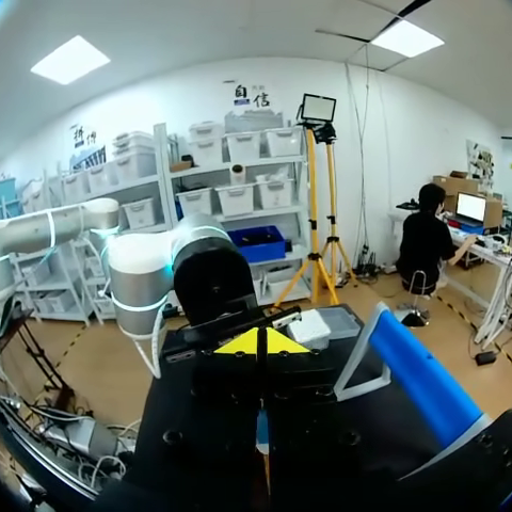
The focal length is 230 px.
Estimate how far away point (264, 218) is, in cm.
237.0
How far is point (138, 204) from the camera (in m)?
1.658
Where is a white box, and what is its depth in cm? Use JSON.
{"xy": [236, 197], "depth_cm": 167.0}
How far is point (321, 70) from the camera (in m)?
1.904
